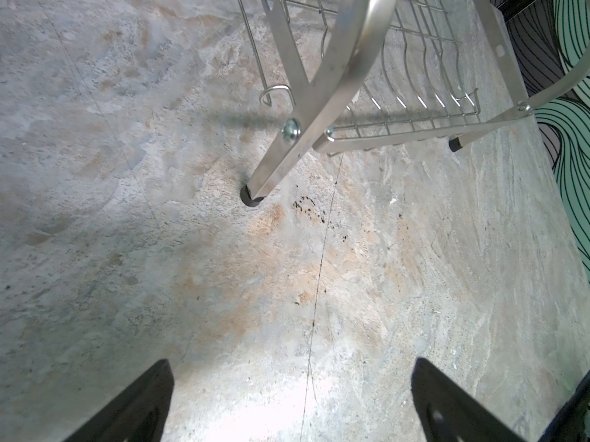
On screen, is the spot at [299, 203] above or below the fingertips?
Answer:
The spot at [299, 203] appears above the fingertips in the picture.
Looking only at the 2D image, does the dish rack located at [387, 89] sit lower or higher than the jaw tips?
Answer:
The dish rack located at [387, 89] is higher in the 2D image.
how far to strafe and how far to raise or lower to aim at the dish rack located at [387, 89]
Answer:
Adjust 12 cm right and 9 cm up.
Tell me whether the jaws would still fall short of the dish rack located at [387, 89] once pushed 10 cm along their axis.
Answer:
yes
